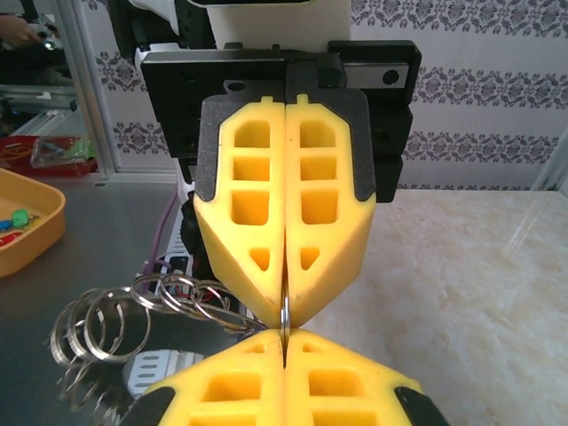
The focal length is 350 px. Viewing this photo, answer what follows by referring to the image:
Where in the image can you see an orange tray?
[37, 237]

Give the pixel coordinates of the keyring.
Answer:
(284, 312)

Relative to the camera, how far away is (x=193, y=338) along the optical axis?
43.6 centimetres

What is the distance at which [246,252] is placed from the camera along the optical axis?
89mm

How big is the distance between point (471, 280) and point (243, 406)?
1.897 feet

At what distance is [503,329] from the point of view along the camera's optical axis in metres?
0.476

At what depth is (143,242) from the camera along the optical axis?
56.8 centimetres

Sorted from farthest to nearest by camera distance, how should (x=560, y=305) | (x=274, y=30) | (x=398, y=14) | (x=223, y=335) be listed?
1. (x=398, y=14)
2. (x=560, y=305)
3. (x=223, y=335)
4. (x=274, y=30)

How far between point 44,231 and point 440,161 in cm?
78.7

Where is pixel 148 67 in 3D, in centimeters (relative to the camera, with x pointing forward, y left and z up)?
(12.1, 4.7, 5.2)

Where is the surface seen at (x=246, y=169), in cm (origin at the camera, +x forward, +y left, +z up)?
(10.3, 1.1, 1.4)

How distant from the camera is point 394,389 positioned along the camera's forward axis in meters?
0.062

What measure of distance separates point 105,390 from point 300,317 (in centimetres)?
38.9

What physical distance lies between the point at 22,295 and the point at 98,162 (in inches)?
13.20

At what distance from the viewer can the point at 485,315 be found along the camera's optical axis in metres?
0.493

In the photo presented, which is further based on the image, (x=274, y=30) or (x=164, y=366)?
(x=164, y=366)

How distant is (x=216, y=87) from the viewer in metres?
0.128

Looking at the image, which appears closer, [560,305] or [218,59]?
[218,59]

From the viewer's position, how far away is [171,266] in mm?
535
